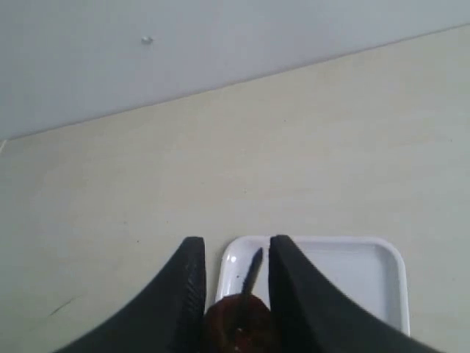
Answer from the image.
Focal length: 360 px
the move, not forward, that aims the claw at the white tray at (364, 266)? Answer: right by 13.1 cm, down by 15.0 cm
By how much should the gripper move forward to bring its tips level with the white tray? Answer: 20.2 cm
